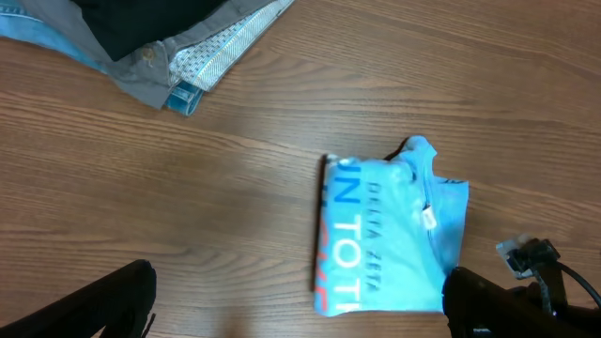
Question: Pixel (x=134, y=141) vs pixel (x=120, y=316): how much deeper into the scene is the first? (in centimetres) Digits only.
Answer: 31.9

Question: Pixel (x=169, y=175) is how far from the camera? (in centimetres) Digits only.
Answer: 40.7

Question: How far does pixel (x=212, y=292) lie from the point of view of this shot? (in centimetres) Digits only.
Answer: 42.1

